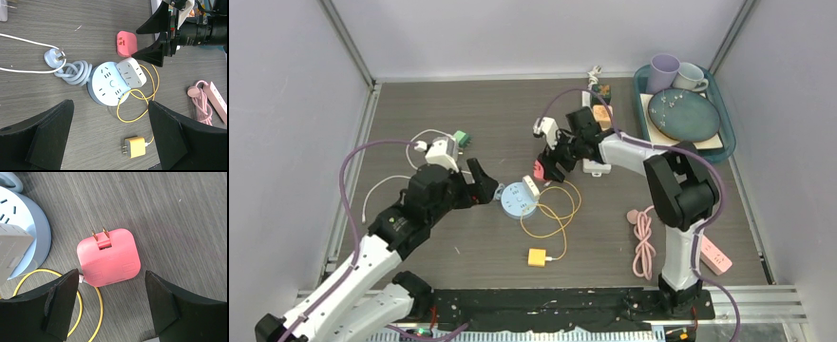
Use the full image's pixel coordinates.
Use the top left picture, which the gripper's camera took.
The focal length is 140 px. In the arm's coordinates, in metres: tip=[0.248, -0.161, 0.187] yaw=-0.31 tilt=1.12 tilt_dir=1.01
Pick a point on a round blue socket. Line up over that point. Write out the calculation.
Round blue socket: pixel (106, 83)
Spot straight below the gripper: (75, 107)
Gap right in the image ≈ 0.057 m
Gap up in the image ≈ 0.051 m
Image right, in the arm's axes = (cos(yaw), sin(yaw)) = (cos(-0.31), sin(-0.31)) = (0.952, -0.305)
Image up, in the arm's axes = (-sin(yaw), cos(yaw)) = (0.305, 0.952)
Move = gap right × image right + gap up × image up = 0.057 × (0.952, -0.305) + 0.051 × (0.305, 0.952) = (0.070, 0.031) m
Goal = tip + move = (0.248, -0.161) + (0.070, 0.031) = (0.318, -0.130) m
Distance to move = √(0.070² + 0.031²) = 0.077 m
Lined up to begin with (within 0.02 m)? 0.077 ≥ 0.02, so no
